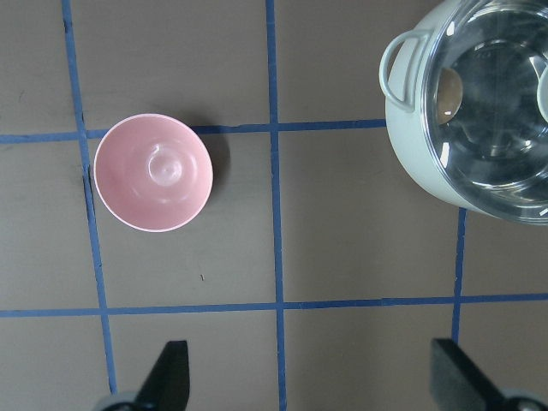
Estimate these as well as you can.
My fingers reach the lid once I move 22.6 cm to the right, 15.1 cm up and 31.0 cm forward.
